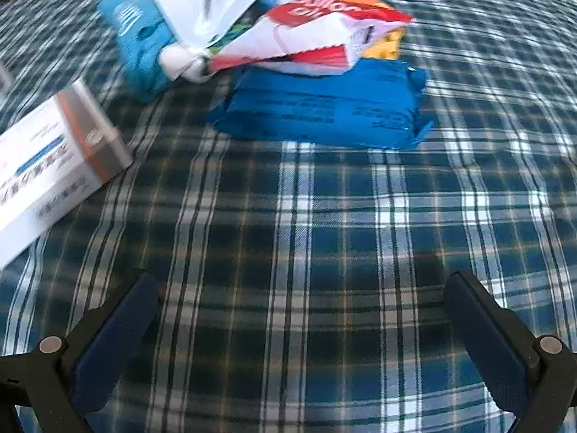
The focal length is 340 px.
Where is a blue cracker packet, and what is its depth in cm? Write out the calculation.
Pixel: (368, 106)
Edges: (226, 97), (418, 104)
Apparent span = √((418 − 226)² + (104 − 97)²) = 192 px
Real span ≈ 8.5 cm
Distance = focal length × real span / apparent span = 340 × 8.5 / 192 = 15.1 cm
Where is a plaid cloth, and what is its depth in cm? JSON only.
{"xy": [303, 374], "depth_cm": 9.7}
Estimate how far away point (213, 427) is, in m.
0.085
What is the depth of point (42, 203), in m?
0.112
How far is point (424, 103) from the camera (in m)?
0.171
